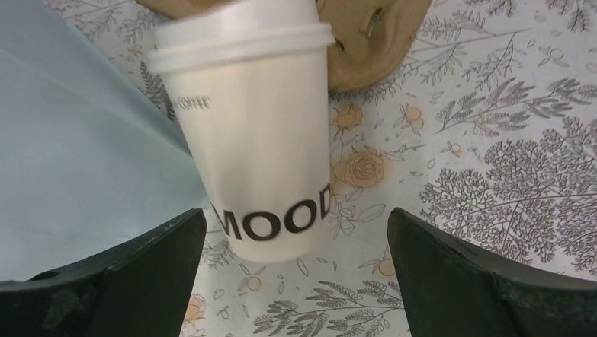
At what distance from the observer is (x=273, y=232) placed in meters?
0.165

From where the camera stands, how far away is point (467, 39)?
0.240m

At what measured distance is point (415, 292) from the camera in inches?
4.56

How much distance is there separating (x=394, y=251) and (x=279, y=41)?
0.101 meters

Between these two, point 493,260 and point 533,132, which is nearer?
point 493,260

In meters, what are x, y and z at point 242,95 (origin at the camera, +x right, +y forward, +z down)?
(-0.023, 0.138, -0.030)

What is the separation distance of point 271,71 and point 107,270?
0.311 ft

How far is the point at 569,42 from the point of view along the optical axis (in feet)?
0.753

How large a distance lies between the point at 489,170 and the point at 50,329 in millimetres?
236

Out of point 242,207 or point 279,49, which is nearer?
point 279,49

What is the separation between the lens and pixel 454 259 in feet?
0.289

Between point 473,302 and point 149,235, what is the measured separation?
0.098 m

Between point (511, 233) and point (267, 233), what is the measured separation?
0.514 feet

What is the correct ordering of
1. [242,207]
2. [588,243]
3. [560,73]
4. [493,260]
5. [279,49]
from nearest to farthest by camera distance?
[493,260] < [279,49] < [242,207] < [588,243] < [560,73]

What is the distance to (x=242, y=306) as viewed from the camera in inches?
8.60

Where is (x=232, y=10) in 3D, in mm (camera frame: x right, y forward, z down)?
(-26, 129, -62)

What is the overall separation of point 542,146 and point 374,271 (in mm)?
138

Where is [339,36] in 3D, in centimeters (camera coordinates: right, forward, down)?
(2.9, 23.5, -9.3)

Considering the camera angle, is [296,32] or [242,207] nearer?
[296,32]

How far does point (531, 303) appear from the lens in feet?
0.192

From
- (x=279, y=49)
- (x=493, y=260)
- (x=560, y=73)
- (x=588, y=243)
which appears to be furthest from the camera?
(x=560, y=73)

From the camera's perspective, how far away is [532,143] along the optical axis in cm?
21.8

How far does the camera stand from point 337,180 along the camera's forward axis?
0.229 m
